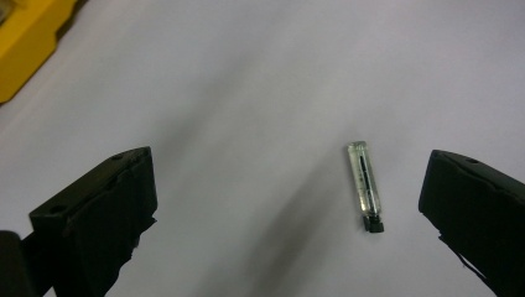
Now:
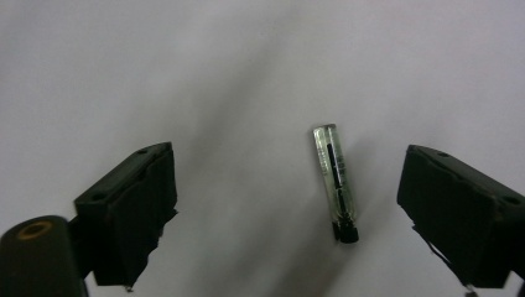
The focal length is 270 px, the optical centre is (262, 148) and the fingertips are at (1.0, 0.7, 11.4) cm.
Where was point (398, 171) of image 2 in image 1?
[421, 177]
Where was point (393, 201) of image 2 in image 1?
[415, 207]
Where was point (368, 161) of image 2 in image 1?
[394, 166]
